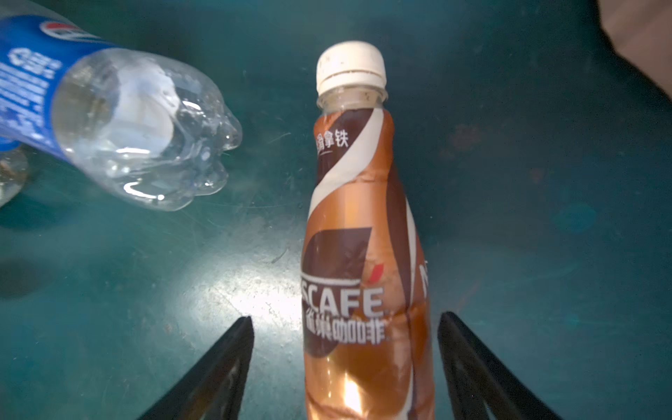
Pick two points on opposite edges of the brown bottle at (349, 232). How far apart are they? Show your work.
Real size ≈ 4.5 cm
Edge pixels: (306, 234), (415, 229)
Size in pixels = √((415 − 306)² + (234 − 229)²) = 109 px
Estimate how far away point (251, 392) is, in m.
0.16
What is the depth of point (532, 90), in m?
0.12
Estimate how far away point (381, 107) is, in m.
0.10
